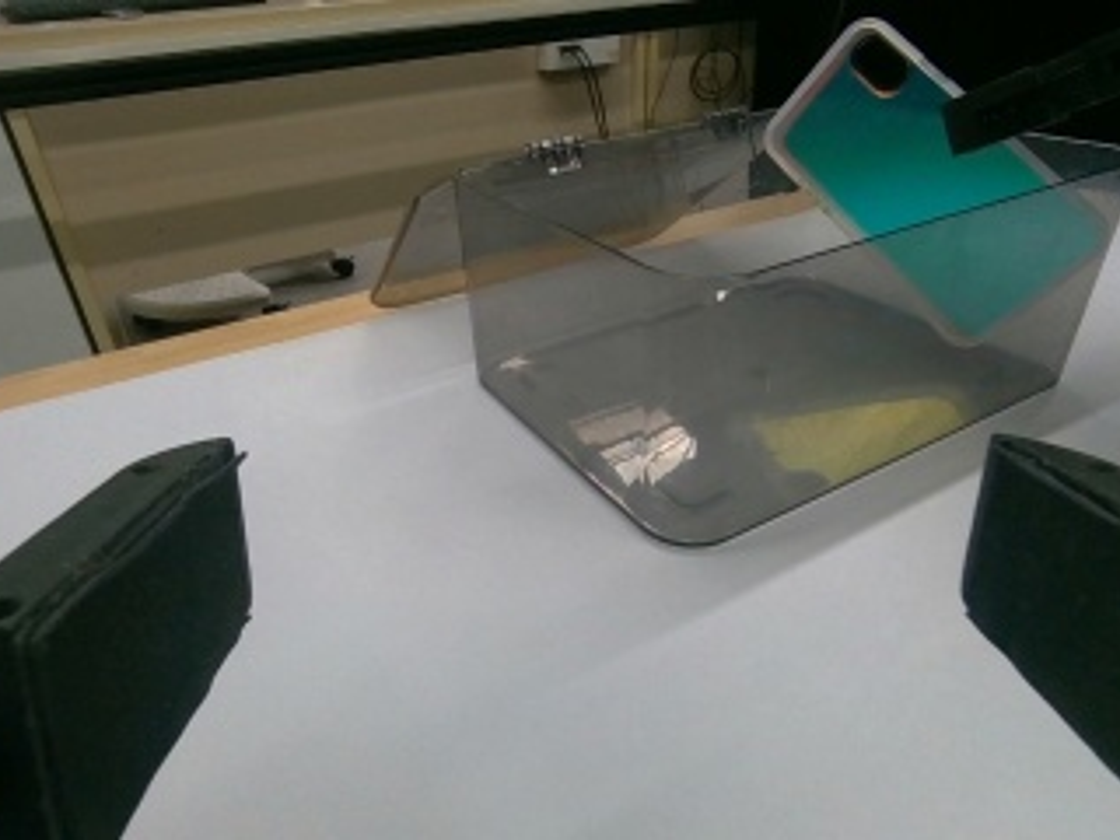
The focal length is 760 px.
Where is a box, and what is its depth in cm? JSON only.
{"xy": [729, 355], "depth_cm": 21.8}
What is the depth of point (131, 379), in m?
0.392
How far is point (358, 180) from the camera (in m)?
1.424
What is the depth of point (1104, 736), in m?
0.072
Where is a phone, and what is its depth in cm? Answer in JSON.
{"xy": [852, 134], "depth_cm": 35.9}
